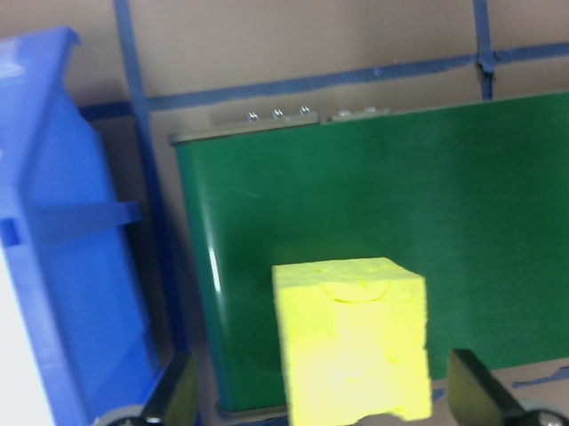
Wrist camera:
<question>What depth does the camera see the surface at (x=543, y=245) at?
[a] 0.150 m [b] 0.086 m [c] 0.261 m [d] 0.455 m</question>
<answer>[c] 0.261 m</answer>
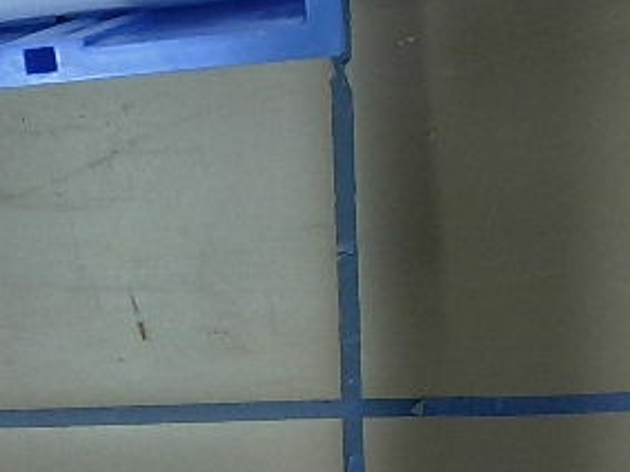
<question>What depth does the camera see the surface at (x=105, y=274) at?
[a] 0.504 m [b] 0.779 m</question>
<answer>[a] 0.504 m</answer>
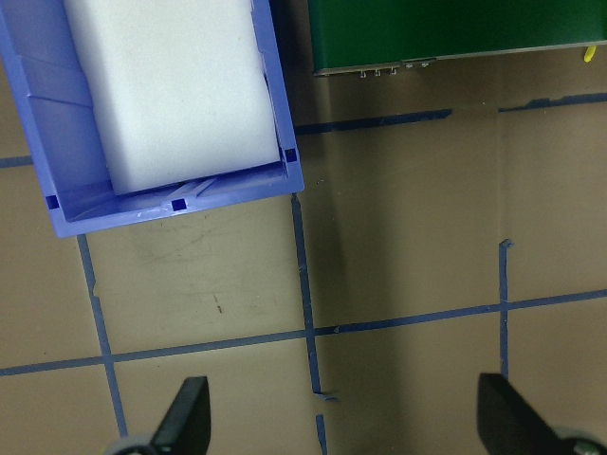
<question>What depth does the camera see the surface at (x=316, y=186) at?
[a] 0.721 m [b] 0.494 m</question>
<answer>[b] 0.494 m</answer>
